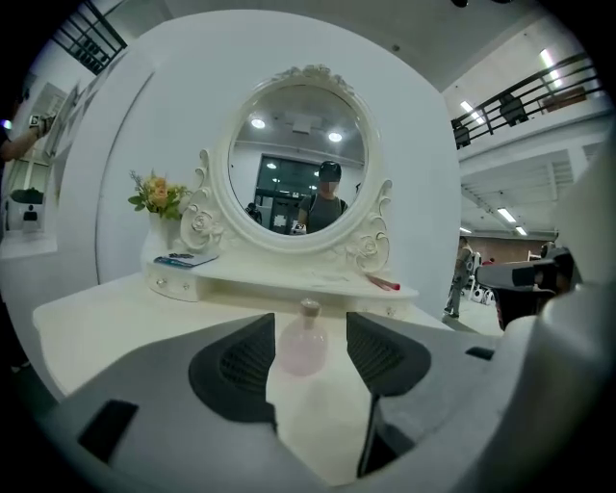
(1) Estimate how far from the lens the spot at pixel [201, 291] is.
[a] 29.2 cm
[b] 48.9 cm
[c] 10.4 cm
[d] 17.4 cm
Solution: [a]
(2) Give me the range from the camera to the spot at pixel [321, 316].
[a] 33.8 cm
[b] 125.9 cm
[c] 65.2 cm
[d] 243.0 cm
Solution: [a]
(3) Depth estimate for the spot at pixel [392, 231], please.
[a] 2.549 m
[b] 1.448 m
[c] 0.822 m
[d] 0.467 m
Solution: [d]
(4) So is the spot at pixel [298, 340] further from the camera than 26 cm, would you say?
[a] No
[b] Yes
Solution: [a]
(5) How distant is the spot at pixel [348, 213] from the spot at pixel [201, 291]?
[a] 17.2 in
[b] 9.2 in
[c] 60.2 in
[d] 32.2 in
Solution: [a]
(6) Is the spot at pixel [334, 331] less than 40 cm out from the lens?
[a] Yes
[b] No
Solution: [a]
